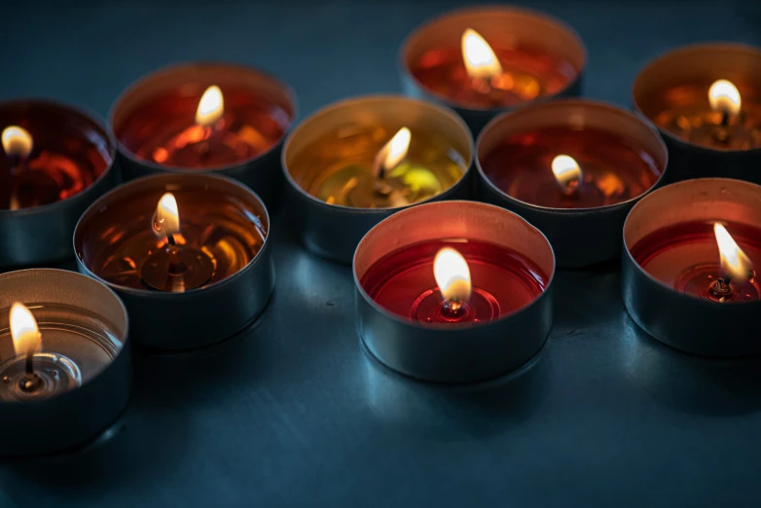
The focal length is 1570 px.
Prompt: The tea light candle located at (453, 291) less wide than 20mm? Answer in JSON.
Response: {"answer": false}

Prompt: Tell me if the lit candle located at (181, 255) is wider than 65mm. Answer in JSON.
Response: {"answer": false}

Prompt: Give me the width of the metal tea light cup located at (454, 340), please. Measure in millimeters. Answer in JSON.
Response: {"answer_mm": 39}

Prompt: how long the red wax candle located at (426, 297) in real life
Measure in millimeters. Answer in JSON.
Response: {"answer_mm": 36}

